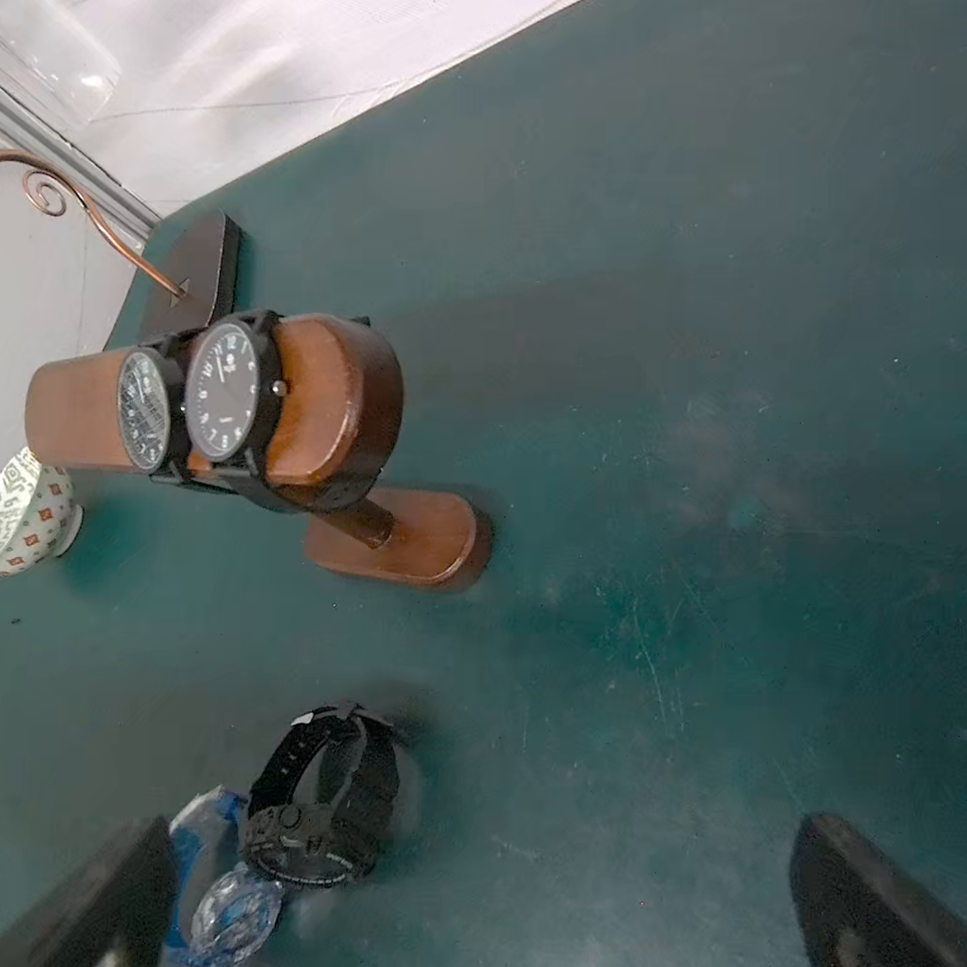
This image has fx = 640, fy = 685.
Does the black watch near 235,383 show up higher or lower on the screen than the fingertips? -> higher
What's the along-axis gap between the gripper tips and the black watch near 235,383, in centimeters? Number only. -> 12.2
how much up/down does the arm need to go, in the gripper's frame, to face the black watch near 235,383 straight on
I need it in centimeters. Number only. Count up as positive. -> +2.9
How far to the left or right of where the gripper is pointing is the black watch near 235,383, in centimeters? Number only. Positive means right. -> -7.3
